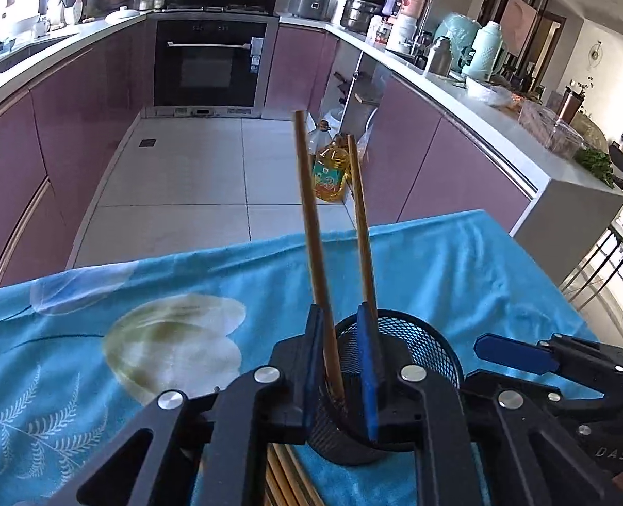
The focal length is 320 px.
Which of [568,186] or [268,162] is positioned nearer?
[568,186]

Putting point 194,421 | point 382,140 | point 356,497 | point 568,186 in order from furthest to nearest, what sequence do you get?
point 382,140, point 568,186, point 356,497, point 194,421

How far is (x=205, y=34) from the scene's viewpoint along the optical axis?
1659mm

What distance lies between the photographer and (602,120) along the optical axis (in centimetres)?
266.2

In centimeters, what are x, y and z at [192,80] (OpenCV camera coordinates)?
(-87.5, -119.6, 189.6)

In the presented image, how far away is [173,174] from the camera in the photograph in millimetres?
1607

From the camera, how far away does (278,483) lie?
0.187m

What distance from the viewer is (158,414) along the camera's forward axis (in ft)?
0.222

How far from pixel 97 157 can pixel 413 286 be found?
61.99 inches

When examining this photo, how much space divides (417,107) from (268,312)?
37.94 inches

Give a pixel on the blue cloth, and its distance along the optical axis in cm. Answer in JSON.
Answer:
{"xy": [182, 312], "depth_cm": 27.3}

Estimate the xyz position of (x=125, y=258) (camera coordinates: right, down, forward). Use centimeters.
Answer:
(-78.5, 3.5, 117.3)

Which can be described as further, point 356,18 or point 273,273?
point 356,18

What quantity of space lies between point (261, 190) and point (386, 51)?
0.943 meters

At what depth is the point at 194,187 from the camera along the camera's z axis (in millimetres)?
1568

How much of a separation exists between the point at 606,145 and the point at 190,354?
2700 millimetres

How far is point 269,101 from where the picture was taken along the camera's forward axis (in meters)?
2.159

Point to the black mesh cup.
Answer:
(419, 343)

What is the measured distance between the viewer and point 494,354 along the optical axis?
0.572 ft
